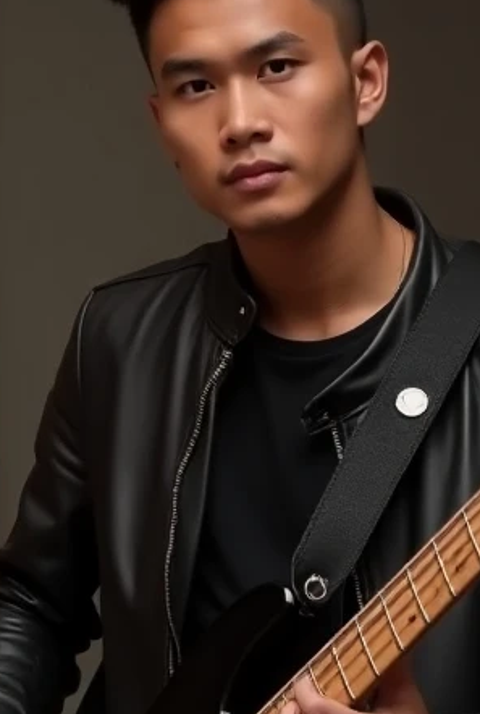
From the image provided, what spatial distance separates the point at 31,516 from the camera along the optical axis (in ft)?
6.26

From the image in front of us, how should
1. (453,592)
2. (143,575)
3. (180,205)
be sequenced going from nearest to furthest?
(453,592), (143,575), (180,205)

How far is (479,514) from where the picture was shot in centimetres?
147

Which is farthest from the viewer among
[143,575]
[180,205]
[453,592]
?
[180,205]

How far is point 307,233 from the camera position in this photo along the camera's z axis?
5.59ft

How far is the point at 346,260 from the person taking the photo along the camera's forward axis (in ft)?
5.69

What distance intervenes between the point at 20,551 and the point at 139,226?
2283mm

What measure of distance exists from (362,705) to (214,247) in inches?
19.8

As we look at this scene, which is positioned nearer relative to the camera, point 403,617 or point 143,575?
point 403,617

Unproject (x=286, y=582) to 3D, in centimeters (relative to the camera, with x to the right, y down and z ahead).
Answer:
(3, 17, 170)

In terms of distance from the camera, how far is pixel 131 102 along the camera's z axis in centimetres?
416

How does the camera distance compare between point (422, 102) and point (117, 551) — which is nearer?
point (117, 551)

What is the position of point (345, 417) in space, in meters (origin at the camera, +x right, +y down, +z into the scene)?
(0.08, 0.05, 1.71)

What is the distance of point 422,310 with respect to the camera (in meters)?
1.71

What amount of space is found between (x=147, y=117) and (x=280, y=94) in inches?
98.8

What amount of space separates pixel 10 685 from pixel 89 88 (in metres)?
2.37

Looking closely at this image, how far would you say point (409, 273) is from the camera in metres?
1.75

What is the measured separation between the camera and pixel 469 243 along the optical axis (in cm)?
179

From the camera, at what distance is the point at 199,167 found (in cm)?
167

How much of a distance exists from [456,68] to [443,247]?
2993 mm

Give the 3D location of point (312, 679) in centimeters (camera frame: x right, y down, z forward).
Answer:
(5, 22, 155)

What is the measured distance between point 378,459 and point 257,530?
0.45 ft

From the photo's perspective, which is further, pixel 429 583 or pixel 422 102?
pixel 422 102
